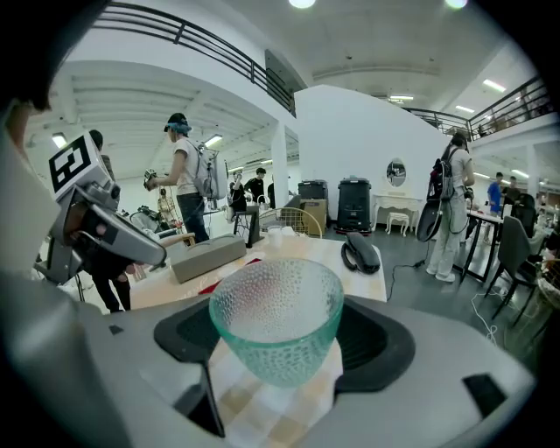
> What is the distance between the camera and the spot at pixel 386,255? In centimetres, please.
145.2
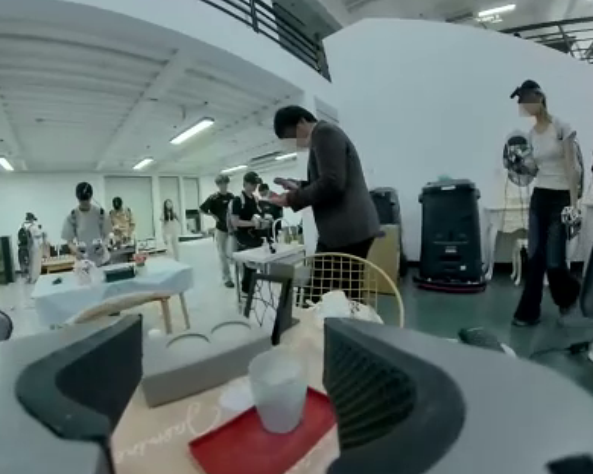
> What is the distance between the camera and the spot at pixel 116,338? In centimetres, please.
6.1
